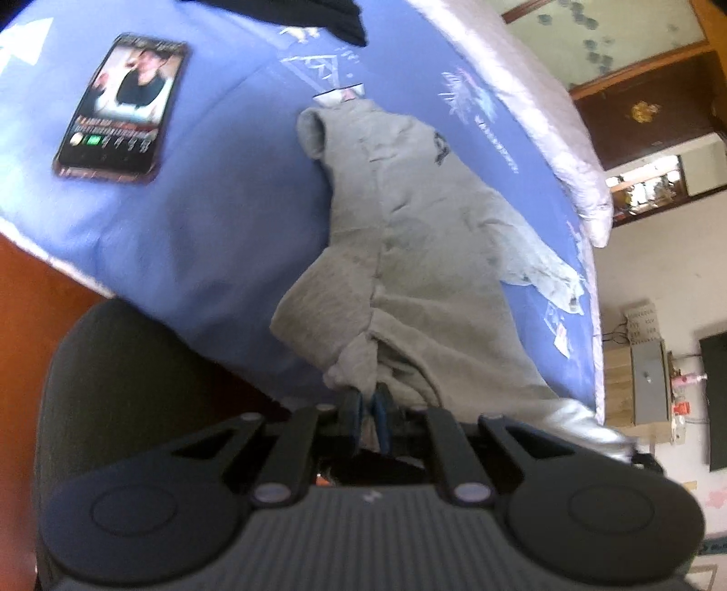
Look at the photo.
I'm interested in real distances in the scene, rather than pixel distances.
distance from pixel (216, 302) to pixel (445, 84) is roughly 61.1 centimeters
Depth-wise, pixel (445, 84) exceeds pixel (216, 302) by 34.9 centimeters.
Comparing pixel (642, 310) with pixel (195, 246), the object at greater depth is pixel (642, 310).
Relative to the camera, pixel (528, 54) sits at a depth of 101.1 centimeters.
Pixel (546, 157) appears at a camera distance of 87.4 centimeters.
